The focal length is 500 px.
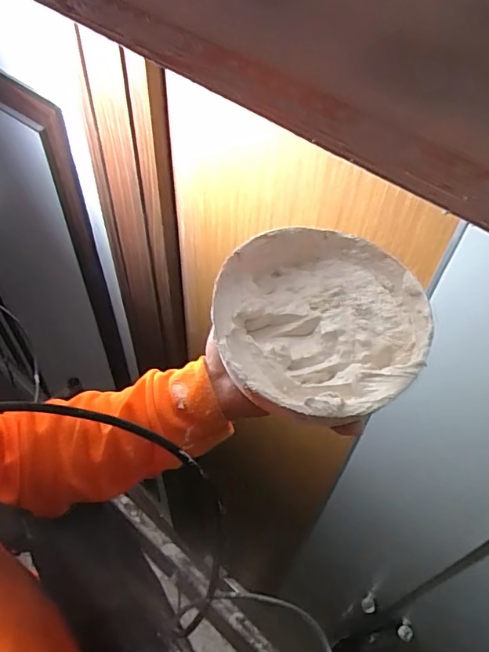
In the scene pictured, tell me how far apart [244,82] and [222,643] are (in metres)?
1.33

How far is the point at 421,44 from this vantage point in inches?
7.05

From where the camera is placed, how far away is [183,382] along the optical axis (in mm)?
429

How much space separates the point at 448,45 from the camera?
17.4 centimetres

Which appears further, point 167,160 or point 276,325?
point 167,160

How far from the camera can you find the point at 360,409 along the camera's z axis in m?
0.35

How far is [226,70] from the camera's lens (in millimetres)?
243

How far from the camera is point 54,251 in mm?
1315

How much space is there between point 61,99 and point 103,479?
807mm

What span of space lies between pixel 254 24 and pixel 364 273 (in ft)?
0.85

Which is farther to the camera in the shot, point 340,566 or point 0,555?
point 340,566

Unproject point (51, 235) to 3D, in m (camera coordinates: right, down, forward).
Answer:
(-0.494, -0.231, 1.287)

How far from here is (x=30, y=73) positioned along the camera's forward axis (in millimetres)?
958

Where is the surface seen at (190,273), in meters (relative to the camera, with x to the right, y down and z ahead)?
(-0.113, -0.108, 1.045)

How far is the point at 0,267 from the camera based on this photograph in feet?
4.47

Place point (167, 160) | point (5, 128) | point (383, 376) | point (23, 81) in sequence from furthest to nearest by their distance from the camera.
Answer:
point (5, 128), point (23, 81), point (167, 160), point (383, 376)

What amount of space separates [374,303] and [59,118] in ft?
2.78

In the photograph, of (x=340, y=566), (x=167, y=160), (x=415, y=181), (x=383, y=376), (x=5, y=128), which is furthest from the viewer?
(x=340, y=566)

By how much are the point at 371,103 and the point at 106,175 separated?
866 millimetres

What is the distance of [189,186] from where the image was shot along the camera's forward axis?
0.92m

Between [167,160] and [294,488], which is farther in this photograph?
[294,488]

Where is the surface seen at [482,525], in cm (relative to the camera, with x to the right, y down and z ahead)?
(50.9, 42.7, 107.7)

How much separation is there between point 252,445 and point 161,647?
1.08 meters
